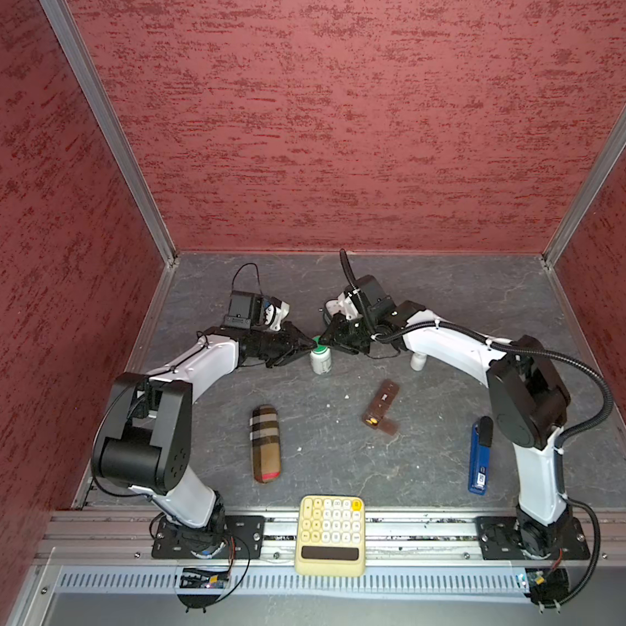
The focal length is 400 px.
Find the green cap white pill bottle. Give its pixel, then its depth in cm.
(322, 362), 93.5 cm
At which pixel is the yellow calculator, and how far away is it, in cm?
(331, 536), 74.0 cm
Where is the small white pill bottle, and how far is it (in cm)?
(417, 360), 96.6 cm
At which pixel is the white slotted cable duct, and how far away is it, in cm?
(70, 581), 72.3 cm
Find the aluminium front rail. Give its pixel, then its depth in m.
(621, 539), 0.772 m
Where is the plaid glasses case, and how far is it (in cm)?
(265, 419), 87.4 cm
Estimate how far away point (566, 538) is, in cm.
75.6
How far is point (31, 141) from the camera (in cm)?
72.4
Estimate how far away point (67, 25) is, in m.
0.770
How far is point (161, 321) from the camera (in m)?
1.096
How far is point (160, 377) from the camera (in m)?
0.506
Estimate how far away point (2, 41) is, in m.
0.659
